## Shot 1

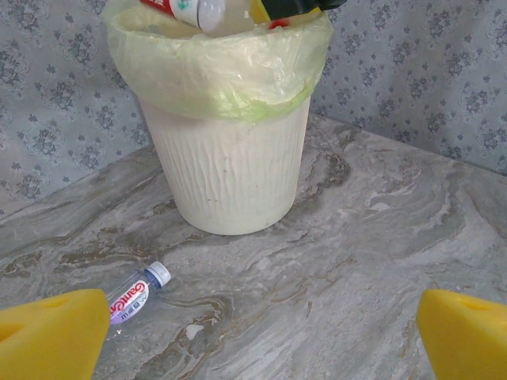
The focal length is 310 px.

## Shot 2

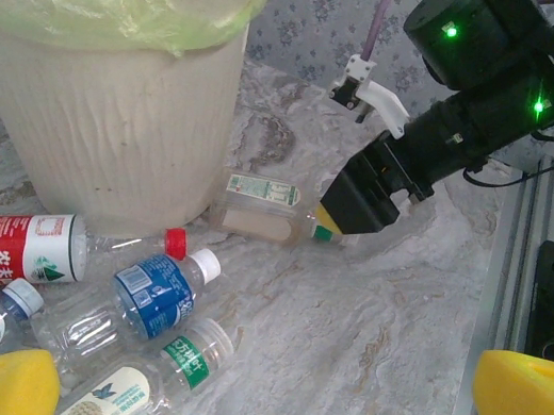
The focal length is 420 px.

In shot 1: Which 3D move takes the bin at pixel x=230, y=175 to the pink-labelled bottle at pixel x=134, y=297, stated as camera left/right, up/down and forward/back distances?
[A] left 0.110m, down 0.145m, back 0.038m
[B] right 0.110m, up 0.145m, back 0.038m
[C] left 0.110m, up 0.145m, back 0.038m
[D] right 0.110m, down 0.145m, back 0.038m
[A]
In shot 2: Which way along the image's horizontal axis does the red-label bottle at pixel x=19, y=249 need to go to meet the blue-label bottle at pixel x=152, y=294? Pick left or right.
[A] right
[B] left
[A]
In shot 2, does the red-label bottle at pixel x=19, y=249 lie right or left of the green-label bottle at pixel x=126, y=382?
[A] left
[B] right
[A]
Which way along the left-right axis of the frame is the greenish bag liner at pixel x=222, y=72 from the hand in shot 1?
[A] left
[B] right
[A]
